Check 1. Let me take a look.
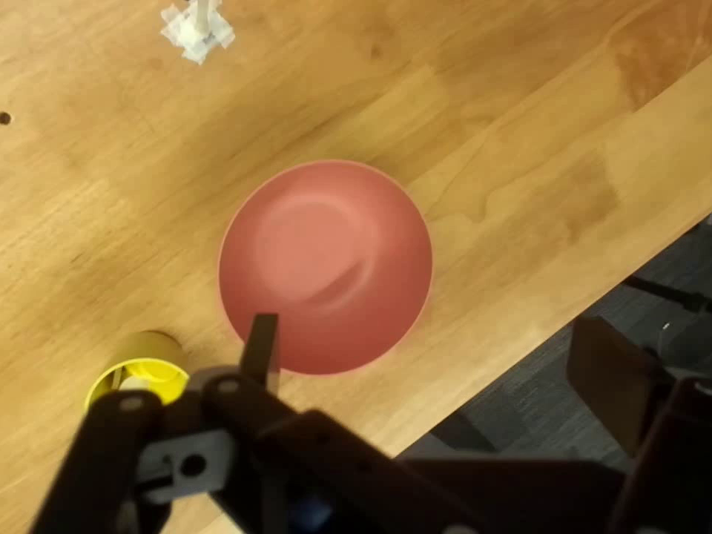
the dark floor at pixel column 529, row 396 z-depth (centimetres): 156.5
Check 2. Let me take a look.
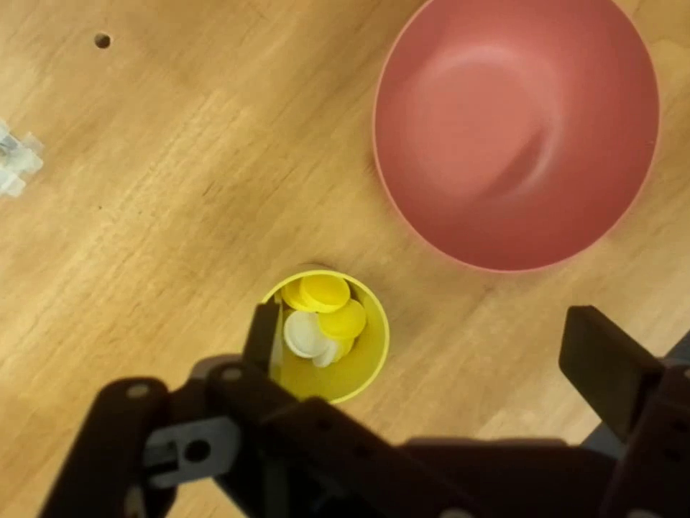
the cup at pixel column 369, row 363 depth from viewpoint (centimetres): 30.8
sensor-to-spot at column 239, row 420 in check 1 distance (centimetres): 10.3
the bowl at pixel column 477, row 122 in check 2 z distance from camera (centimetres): 36.5
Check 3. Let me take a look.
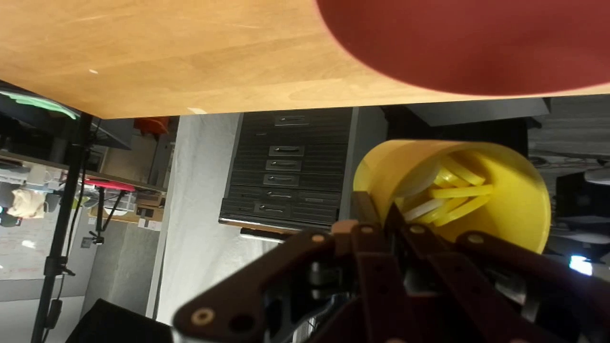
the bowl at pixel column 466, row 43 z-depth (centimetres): 21.9
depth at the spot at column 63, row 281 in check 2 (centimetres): 34.5
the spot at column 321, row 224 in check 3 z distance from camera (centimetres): 148.8
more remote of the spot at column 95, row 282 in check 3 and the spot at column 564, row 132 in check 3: spot at column 95, row 282 in check 3
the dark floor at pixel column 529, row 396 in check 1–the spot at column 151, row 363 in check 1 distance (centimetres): 135.6
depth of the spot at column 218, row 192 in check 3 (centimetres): 208.6
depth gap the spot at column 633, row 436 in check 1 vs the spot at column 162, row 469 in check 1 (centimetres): 2.6
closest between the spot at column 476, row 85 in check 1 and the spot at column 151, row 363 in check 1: spot at column 151, row 363 in check 1
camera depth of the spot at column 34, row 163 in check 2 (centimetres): 33.1
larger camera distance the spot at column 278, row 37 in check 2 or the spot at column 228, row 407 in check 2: spot at column 278, row 37 in check 2
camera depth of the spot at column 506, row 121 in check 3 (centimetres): 167.0
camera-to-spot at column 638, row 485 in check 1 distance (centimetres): 8.1
